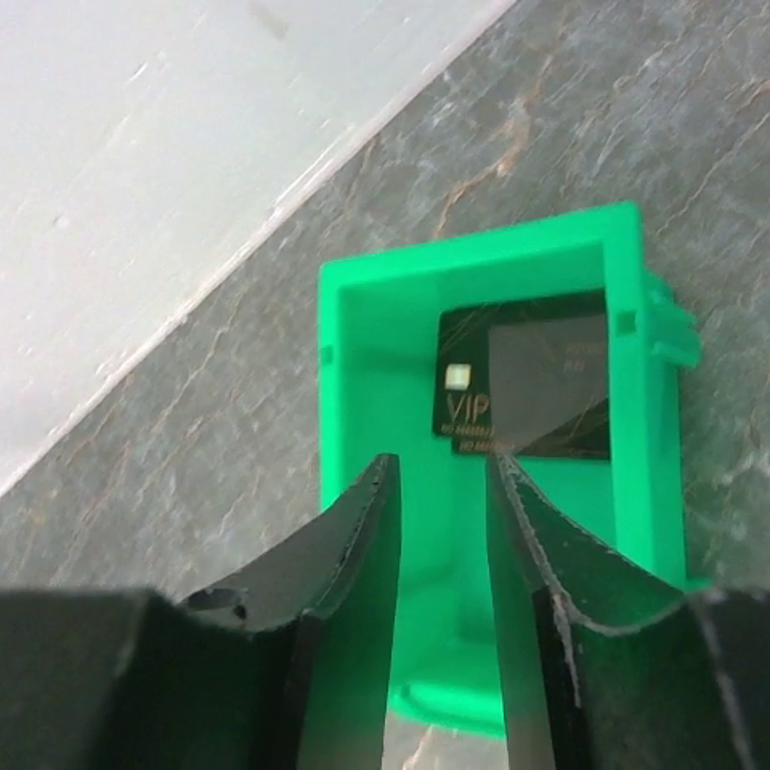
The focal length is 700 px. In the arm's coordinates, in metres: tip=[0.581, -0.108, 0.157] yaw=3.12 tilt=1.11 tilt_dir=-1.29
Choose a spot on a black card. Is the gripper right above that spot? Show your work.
Black card: at (520, 377)
Going straight down, the gripper lands at: (636, 472)
Error right in the picture ≈ -0.038 m
Error up in the picture ≈ 0.038 m
Picture right, in the arm's axes = (cos(yaw), sin(yaw)) = (cos(3.12), sin(3.12)) = (-1.000, 0.022)
Picture up, in the arm's axes = (-sin(yaw), cos(yaw)) = (-0.022, -1.000)
Move = error right * picture right + error up * picture up = -0.038 * (-1.000, 0.022) + 0.038 * (-0.022, -1.000) = (0.037, -0.039) m
New position = tip + move = (0.581, -0.108) + (0.037, -0.039) = (0.618, -0.147) m
Distance to move = sqrt(0.037^2 + (-0.039)^2) = 0.054 m
Lined up (within 0.02 m)? 0.054 >= 0.02, so no
